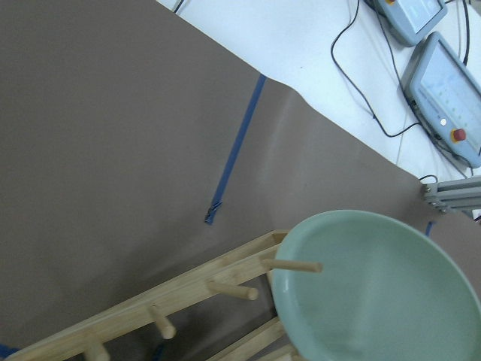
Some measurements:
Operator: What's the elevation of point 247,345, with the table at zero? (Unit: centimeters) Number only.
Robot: 2.1
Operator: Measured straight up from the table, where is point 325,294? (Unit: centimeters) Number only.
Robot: 11.4
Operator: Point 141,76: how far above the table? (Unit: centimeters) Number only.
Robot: 0.0
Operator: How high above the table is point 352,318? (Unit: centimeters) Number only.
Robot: 13.0
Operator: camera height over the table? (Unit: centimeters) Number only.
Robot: 39.3
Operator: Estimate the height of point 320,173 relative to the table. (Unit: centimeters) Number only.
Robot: 0.0
